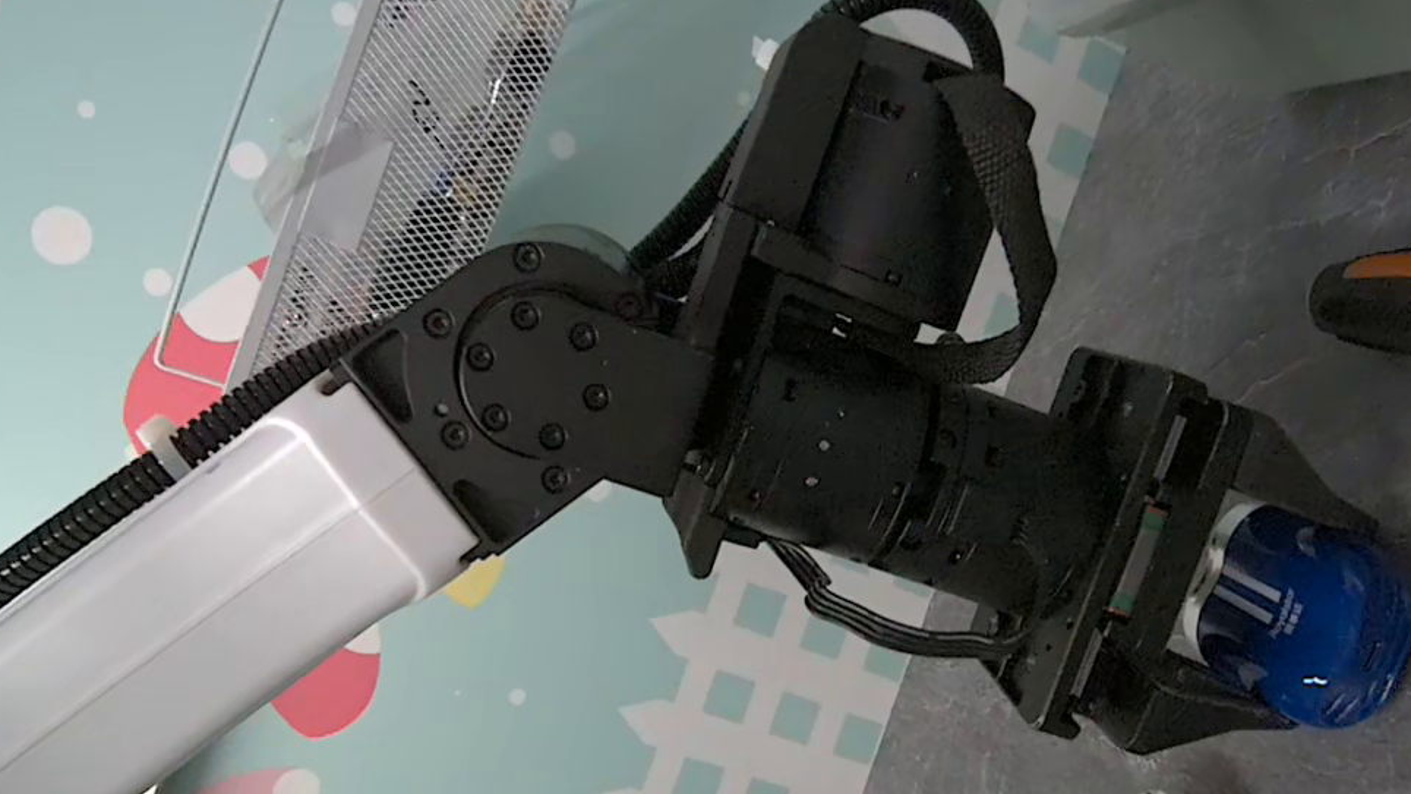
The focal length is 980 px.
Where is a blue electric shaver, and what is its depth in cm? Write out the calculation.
Location: (1315, 614)
Edge pixels: (1267, 707), (1336, 531)
Size in the image = √((1336 − 1267)² + (707 − 531)²) = 189 px
Real size ≈ 5.3 cm
Depth = focal length × real size ÷ size in the image = 980 × 5.3 ÷ 189 = 27.5 cm
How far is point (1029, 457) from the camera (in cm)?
26.8
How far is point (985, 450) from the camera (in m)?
0.26
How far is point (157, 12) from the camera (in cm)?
57.7
